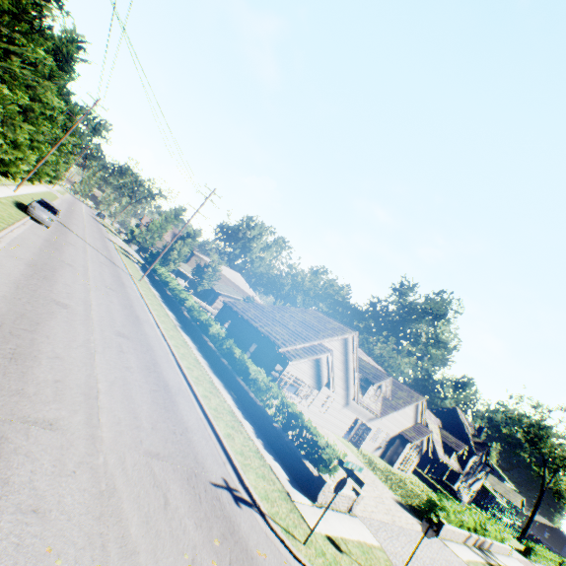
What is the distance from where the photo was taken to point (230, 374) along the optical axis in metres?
18.3

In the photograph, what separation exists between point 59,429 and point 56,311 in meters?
6.83

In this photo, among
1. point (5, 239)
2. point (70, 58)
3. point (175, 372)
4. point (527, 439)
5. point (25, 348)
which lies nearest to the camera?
point (25, 348)

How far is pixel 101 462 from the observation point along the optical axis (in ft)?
21.1

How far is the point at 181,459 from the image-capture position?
333 inches

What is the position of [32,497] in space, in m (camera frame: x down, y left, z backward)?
(3.29, 3.83, -4.86)

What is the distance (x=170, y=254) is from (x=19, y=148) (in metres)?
23.7

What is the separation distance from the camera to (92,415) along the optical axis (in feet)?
25.0

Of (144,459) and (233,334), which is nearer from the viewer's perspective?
(144,459)

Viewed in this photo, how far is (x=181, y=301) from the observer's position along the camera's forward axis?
30298 mm

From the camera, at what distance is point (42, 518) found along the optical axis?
184 inches

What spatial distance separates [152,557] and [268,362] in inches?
639

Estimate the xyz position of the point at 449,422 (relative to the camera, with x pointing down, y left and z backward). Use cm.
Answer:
(2235, -2660, -4943)

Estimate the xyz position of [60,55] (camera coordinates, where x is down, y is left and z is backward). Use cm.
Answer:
(-1528, 1495, -2188)

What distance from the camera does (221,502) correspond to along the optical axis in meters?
7.84

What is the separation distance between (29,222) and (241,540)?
2525cm

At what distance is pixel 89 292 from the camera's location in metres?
16.8

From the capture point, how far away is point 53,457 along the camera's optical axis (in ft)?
19.1

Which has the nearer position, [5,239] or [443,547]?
[5,239]

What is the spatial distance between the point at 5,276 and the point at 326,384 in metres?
19.4

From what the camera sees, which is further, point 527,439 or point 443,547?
point 527,439

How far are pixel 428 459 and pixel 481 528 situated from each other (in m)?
16.4

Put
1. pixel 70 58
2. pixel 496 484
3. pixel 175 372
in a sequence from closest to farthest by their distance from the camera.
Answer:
pixel 175 372
pixel 70 58
pixel 496 484
